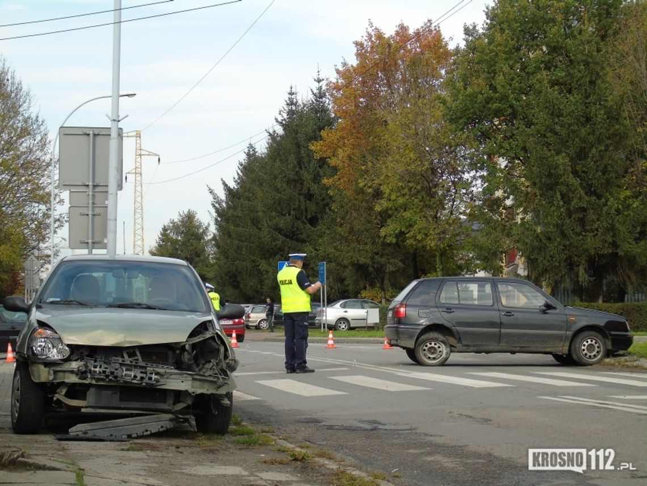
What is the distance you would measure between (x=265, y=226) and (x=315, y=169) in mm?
4994

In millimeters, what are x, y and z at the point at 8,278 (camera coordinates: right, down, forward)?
(-17849, 2008, 54969)

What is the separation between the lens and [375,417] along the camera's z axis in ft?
34.5

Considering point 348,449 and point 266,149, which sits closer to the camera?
point 348,449

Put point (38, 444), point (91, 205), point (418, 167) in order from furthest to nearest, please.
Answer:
point (418, 167) > point (91, 205) > point (38, 444)

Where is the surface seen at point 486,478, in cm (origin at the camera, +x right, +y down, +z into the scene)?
(117, 169, 697)

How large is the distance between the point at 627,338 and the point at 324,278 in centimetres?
2137

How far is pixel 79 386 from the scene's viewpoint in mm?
8281

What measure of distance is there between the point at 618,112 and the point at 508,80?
754cm

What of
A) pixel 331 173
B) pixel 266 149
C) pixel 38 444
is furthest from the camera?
pixel 266 149

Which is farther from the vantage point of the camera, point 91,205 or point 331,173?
point 331,173

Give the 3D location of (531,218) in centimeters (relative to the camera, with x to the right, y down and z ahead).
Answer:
(852, -101, 3975)

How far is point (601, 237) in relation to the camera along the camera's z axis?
37.3 metres

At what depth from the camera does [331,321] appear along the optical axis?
4812 cm

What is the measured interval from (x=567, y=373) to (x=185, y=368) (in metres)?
9.13

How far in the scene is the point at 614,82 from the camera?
3531 cm

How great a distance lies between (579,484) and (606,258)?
33.4 metres

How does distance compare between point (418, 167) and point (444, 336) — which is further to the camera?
point (418, 167)

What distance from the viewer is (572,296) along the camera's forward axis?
4081cm

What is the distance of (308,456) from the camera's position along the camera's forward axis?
775cm

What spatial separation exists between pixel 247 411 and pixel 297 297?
195 inches

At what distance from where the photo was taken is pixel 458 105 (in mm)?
44781

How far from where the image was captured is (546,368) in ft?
57.3
